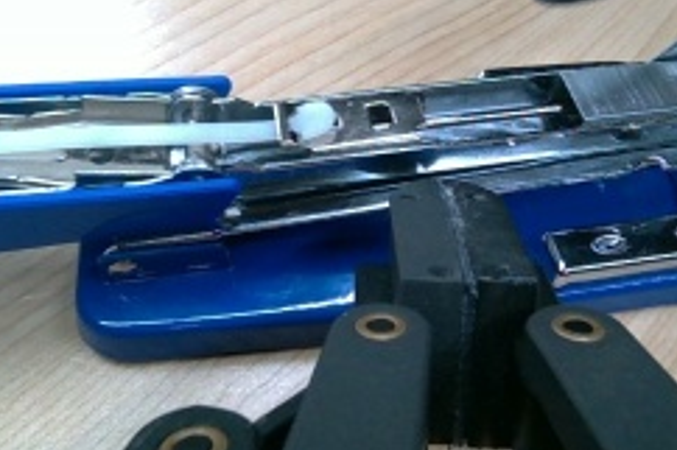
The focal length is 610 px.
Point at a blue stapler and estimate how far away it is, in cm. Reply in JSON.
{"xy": [214, 191], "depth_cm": 9.4}
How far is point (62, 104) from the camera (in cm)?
9.9
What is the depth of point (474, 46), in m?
0.17
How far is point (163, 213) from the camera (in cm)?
9.6
